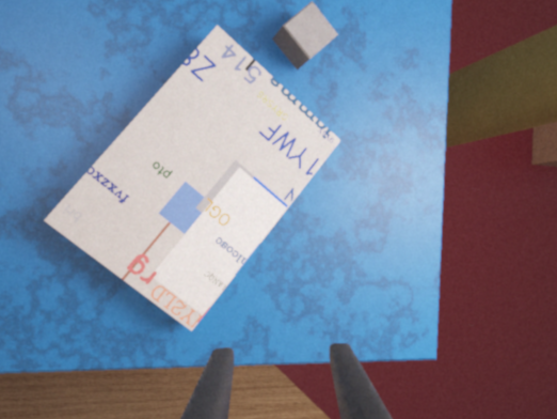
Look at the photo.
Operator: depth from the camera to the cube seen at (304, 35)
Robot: 367 mm
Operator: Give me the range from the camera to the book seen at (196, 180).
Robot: 350 mm
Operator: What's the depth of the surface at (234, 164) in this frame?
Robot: 358 mm
